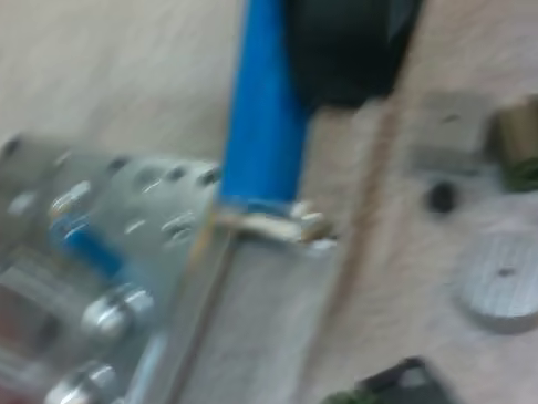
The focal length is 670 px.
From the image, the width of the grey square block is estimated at 3.9 cm.
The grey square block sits 38.3 cm from the camera.
